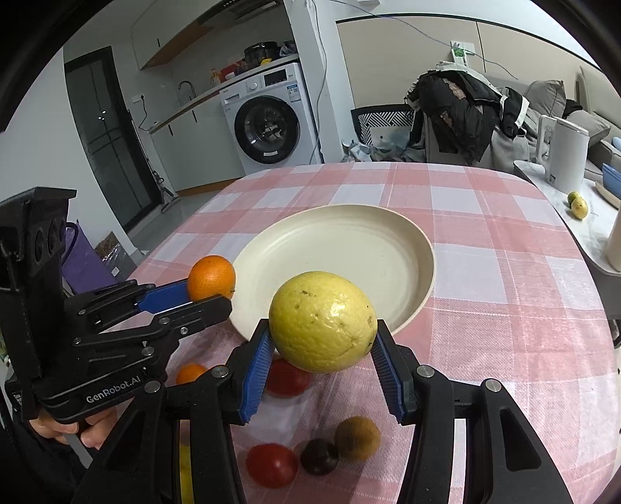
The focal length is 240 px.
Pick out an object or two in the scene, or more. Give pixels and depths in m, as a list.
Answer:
- large yellow lemon (322, 322): 0.093 m
- brown fruit (357, 438): 0.105 m
- dark plum (319, 456): 0.103 m

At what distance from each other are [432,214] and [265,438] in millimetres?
301

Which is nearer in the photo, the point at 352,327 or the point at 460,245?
the point at 352,327

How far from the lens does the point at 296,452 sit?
12.2 centimetres

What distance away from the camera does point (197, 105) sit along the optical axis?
1.43m

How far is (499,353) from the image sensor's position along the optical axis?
13.6 cm

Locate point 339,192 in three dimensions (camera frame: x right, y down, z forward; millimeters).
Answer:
(29, -124, 374)

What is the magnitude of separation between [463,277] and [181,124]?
2.39 metres

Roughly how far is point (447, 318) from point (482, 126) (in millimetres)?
1077

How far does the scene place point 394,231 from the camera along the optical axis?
249 millimetres

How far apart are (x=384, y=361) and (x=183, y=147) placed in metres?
2.47

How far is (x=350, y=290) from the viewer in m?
0.10

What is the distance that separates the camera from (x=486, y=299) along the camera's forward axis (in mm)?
174

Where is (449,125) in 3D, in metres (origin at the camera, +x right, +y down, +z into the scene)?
(0.548, -0.612, 0.771)

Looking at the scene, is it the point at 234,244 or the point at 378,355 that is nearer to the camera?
the point at 378,355

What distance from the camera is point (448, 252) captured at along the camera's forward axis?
22.5cm

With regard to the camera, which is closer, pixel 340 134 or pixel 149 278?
pixel 149 278

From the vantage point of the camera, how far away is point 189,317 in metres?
0.13
